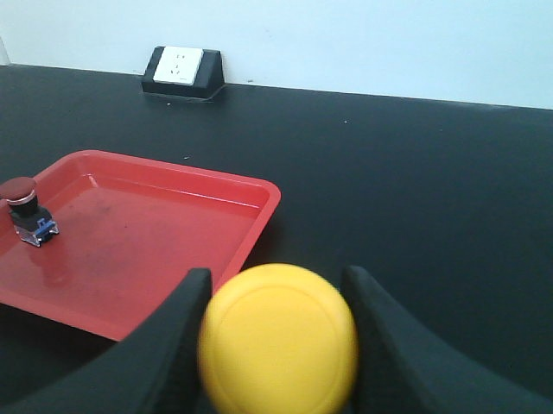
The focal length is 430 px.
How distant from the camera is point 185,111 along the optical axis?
812mm

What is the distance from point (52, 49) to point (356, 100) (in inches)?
28.44

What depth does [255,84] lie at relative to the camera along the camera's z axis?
0.907 metres

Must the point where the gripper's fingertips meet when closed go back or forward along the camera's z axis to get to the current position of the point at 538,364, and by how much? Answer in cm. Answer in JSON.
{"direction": "forward", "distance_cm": 25.4}

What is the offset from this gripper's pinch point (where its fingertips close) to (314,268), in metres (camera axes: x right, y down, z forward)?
(0.042, 0.054, 0.351)

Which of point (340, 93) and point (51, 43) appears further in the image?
point (51, 43)

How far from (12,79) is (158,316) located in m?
1.090

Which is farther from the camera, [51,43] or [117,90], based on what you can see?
[51,43]

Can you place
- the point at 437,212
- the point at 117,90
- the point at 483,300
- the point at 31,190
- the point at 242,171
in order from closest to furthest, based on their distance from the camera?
the point at 483,300 < the point at 31,190 < the point at 437,212 < the point at 242,171 < the point at 117,90

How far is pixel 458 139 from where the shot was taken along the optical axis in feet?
2.285

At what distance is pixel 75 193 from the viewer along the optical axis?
1.959 ft

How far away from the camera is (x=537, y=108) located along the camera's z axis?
30.54 inches

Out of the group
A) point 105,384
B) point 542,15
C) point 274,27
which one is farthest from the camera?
point 274,27

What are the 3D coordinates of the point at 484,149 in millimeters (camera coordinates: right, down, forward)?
(324, -68, 667)

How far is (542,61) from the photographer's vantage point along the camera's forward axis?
28.85 inches

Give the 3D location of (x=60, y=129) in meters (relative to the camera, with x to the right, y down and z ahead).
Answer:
(-0.384, -0.113, 0.766)

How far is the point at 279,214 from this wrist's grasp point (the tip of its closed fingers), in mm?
431

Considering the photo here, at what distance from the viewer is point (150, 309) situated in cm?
43.1

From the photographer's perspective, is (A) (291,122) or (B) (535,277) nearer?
(B) (535,277)

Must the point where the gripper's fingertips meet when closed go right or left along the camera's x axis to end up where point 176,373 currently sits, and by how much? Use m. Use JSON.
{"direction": "left", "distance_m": 0.018}

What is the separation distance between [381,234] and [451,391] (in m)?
0.460

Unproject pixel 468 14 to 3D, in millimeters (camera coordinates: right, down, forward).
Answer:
(324, -302, 722)

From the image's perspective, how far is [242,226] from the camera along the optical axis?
1.739ft

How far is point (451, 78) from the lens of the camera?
0.789 m

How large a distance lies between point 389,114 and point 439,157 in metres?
0.157

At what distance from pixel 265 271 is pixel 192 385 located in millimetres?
32

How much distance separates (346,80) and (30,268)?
0.633 m
